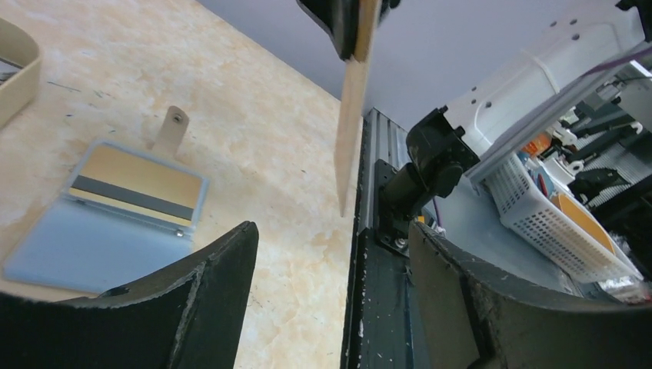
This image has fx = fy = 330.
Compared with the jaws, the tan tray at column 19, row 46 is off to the left.
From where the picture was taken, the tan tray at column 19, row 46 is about 0.267 m away.
